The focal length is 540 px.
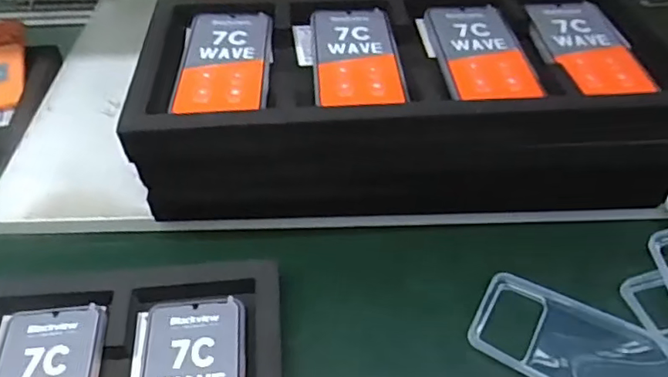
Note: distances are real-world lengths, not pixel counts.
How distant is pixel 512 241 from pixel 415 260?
0.092m

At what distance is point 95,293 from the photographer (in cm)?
44.2

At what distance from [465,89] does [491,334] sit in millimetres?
205

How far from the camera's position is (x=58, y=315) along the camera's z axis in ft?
1.405

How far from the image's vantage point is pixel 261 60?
48.8 cm

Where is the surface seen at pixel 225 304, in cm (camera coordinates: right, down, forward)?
(-8.9, 9.5, 43.5)

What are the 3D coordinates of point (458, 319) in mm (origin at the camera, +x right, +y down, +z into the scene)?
(106, 111, 454)

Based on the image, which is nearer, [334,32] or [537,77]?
[537,77]

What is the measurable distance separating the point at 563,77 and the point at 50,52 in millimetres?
636

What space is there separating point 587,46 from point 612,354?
0.273m

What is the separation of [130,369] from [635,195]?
0.470 m

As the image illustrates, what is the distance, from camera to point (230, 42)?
0.505 metres

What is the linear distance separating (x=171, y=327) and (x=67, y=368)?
81mm

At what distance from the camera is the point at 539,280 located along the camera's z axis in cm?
47.9

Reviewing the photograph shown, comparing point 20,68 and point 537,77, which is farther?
point 20,68

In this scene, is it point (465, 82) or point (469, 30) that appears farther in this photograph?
point (469, 30)

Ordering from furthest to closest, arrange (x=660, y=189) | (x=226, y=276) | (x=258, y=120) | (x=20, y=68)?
(x=20, y=68)
(x=660, y=189)
(x=226, y=276)
(x=258, y=120)

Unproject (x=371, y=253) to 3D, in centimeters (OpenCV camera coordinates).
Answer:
(3.5, 6.1, 49.9)

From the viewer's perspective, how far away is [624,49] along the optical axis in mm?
500

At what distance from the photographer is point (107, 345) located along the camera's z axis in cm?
41.2

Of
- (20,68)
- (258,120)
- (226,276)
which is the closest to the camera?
(258,120)

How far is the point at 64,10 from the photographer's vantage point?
30.86 inches

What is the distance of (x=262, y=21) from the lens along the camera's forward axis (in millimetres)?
534
